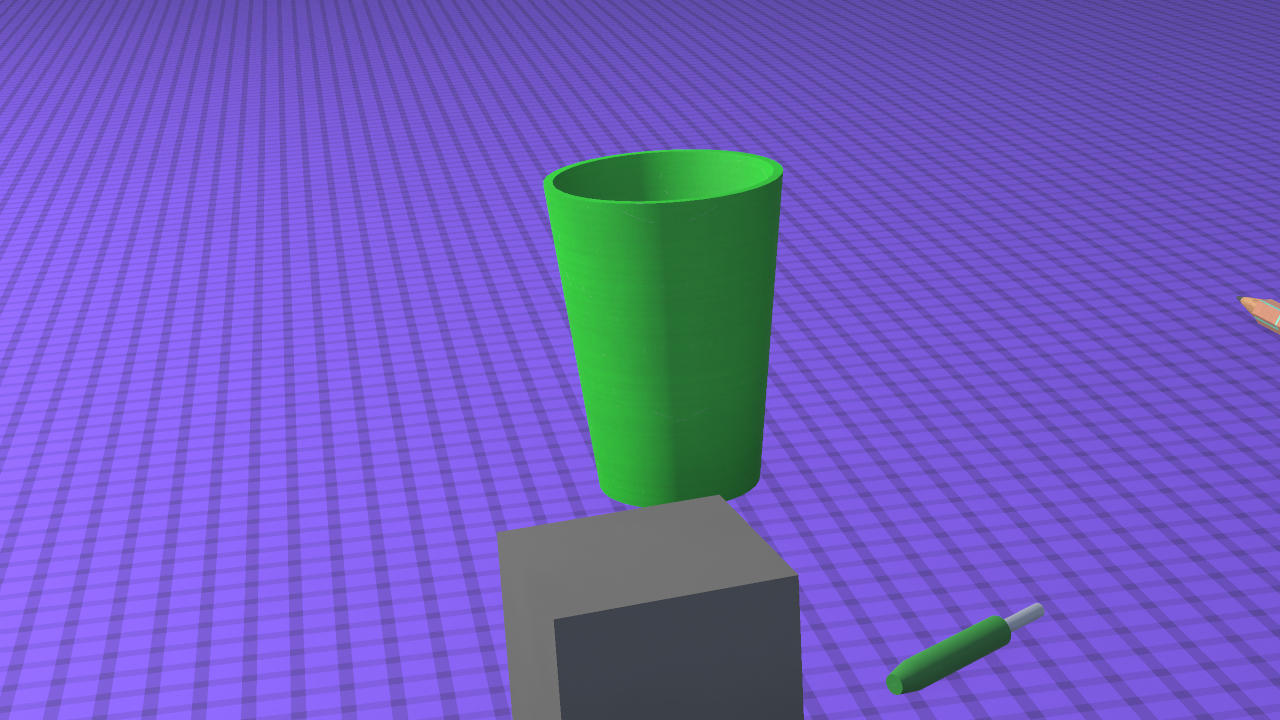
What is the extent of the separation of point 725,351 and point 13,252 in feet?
1.735

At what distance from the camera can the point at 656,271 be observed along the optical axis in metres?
0.624

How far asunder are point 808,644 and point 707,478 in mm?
107

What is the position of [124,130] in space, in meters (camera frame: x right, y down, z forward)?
(-0.336, -0.150, 1.341)

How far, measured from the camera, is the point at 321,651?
571mm

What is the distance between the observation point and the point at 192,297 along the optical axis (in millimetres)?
936

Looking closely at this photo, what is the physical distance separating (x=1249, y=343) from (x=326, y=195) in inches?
20.99

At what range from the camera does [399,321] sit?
87.9 cm

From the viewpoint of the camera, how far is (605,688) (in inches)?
18.21

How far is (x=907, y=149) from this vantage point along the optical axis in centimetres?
114.8

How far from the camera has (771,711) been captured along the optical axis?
0.477 metres

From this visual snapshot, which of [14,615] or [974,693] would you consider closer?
[974,693]

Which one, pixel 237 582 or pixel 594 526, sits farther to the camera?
pixel 237 582

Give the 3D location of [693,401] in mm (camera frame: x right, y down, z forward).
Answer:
(17, 13, 642)

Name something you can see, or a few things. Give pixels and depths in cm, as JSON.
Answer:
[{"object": "cup", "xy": [670, 314], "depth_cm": 62.9}]

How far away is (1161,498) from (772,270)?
0.141m

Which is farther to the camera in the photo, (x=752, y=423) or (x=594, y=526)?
(x=752, y=423)

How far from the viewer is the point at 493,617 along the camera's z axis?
0.586 m
